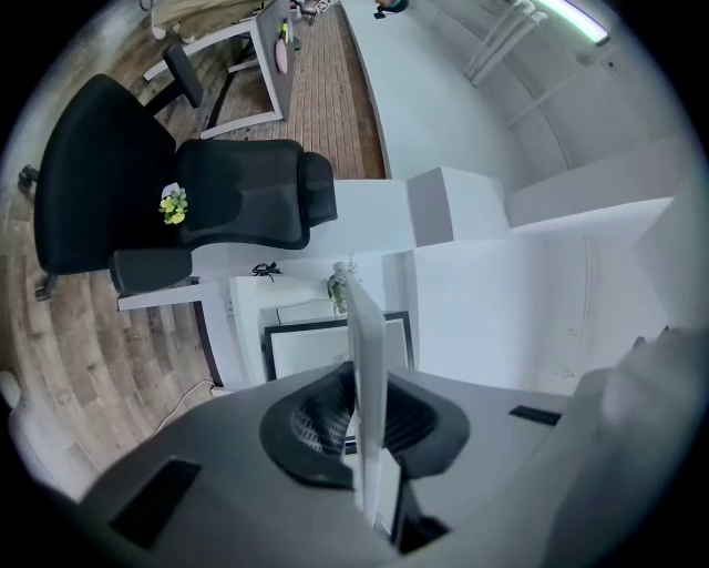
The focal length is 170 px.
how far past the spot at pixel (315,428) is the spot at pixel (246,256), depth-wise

64.2 cm

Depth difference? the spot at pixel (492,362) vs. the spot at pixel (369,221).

22.5 cm

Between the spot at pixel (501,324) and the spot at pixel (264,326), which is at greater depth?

the spot at pixel (501,324)

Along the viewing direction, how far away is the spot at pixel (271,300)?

48.1 cm

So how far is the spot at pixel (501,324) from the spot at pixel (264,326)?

152.9 cm

